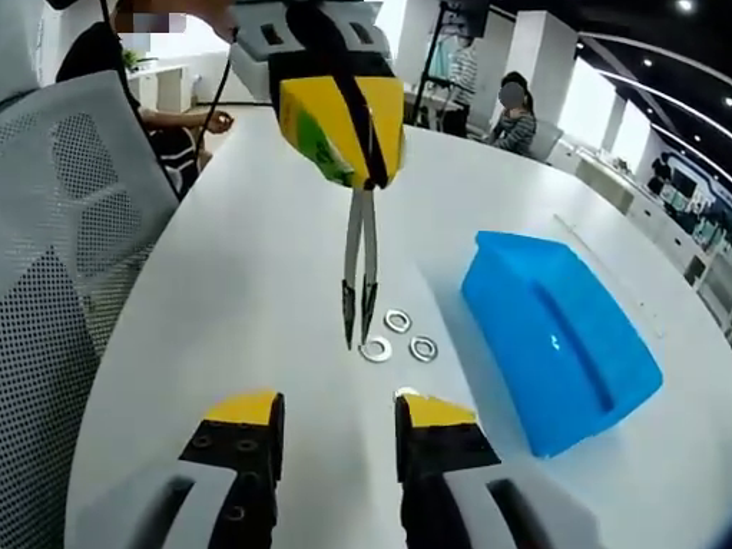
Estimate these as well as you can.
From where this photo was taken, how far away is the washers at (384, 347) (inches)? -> 7.2 in, roughly.
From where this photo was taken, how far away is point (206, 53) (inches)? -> 118.3 in, roughly.
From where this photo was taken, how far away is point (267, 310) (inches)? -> 7.3 in, roughly.
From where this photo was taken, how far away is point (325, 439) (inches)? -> 5.2 in, roughly.
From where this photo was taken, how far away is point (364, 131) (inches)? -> 4.0 in, roughly.
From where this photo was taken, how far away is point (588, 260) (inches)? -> 14.3 in, roughly.
